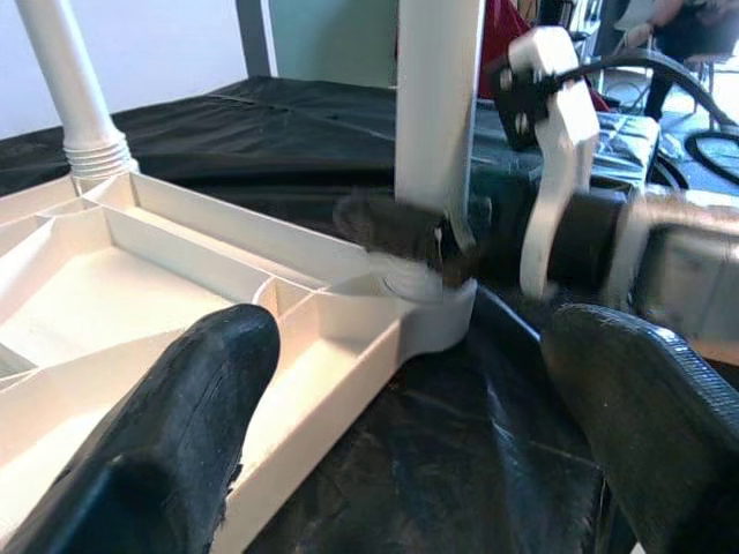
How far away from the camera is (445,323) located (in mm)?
248

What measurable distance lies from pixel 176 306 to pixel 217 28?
75.6 centimetres

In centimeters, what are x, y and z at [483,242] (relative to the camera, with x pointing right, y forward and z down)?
(5.1, 22.1, -1.6)

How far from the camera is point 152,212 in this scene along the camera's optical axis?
37.1 cm

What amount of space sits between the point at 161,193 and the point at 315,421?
0.823 ft

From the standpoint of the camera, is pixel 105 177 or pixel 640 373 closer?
pixel 640 373

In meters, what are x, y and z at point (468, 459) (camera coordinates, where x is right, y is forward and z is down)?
(0.039, 0.196, 0.076)

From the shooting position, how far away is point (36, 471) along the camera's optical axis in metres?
0.191

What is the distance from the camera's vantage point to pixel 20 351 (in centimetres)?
24.3

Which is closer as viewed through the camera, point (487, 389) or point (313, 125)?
point (487, 389)

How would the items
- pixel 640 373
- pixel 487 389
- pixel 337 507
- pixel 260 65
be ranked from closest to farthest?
1. pixel 640 373
2. pixel 337 507
3. pixel 487 389
4. pixel 260 65

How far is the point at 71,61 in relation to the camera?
34.6 cm

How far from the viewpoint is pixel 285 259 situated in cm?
31.0

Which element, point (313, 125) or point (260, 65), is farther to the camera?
point (260, 65)

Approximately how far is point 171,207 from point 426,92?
0.781ft

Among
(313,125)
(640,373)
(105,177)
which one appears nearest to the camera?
(640,373)

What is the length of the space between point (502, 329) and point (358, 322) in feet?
0.268

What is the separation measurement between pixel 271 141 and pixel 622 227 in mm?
442

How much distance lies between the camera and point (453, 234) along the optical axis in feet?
0.729

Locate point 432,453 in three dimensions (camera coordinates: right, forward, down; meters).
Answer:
(0.024, 0.200, 0.075)

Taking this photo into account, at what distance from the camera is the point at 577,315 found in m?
0.091

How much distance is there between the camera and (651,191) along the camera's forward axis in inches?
7.77

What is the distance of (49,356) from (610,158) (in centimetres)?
54.5
